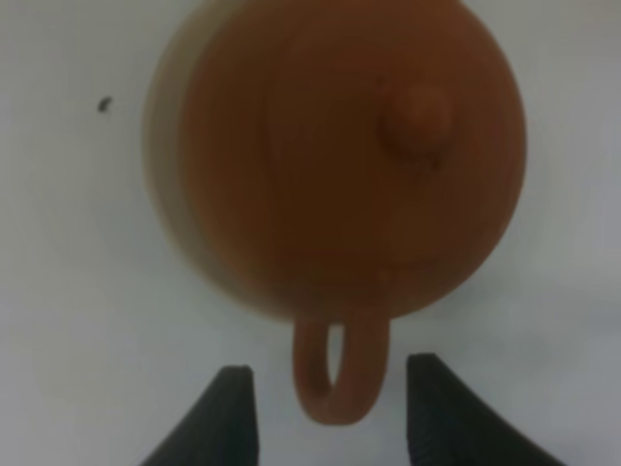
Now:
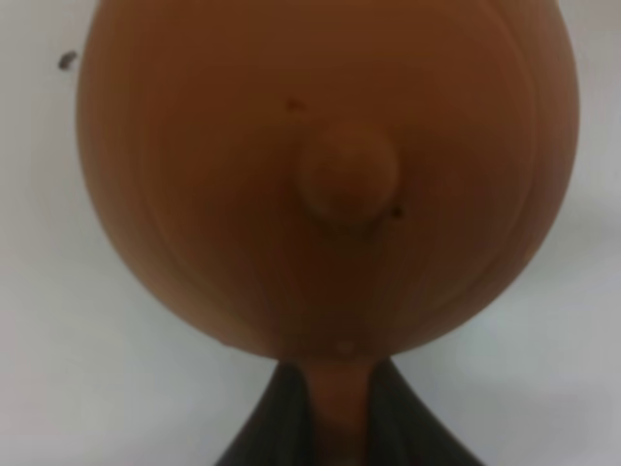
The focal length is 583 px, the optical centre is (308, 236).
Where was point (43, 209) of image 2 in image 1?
[88, 208]
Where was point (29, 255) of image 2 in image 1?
[81, 247]
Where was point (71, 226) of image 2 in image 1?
[111, 220]
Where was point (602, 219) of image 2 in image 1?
[563, 176]
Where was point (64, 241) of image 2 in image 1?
[107, 233]
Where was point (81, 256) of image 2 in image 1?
[122, 244]
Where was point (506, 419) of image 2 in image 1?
[510, 365]
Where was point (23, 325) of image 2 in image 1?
[80, 305]
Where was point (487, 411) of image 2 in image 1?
[490, 357]
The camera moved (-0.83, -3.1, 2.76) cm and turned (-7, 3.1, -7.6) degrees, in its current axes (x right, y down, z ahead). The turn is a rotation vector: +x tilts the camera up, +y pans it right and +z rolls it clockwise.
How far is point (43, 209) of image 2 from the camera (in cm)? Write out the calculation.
In image 1: (88, 208)
Lens distortion: small
Corrected for the turn = (88, 208) rotated by (7, -3.1, 7.6) degrees = (58, 102)
Parallax in y = 102 - 209 = -107 px
Pixels from centre = 102 - 236 = -134 px
Depth = (focal length · move down - pixels from centre · move ahead) / parallax = (583 · (-3.1) - (-134) · 2.76) / (-107) = (-1807.3 - (-369.84)) / (-107) = -1437.46 / (-107) = 13.4 cm
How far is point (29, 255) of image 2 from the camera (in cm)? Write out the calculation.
In image 1: (81, 247)
Lens distortion: small
Corrected for the turn = (81, 247) rotated by (7, -3.1, 7.6) degrees = (47, 142)
Parallax in y = 142 - 255 = -113 px
Pixels from centre = 142 - 236 = -94 px
Depth = (focal length · move down - pixels from centre · move ahead) / parallax = (583 · (-3.1) - (-94) · 2.76) / (-113) = (-1807.3 - (-259.44)) / (-113) = -1547.86 / (-113) = 13.7 cm
